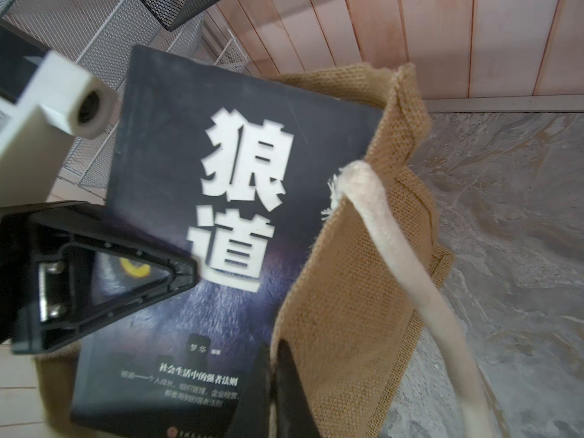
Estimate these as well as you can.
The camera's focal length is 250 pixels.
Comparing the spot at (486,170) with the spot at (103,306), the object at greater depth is the spot at (486,170).
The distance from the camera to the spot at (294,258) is 12.8 cm.
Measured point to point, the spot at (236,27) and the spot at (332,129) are 46.9 cm apart.
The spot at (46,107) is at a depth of 10.0 cm.
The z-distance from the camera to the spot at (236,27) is 45.6 cm.
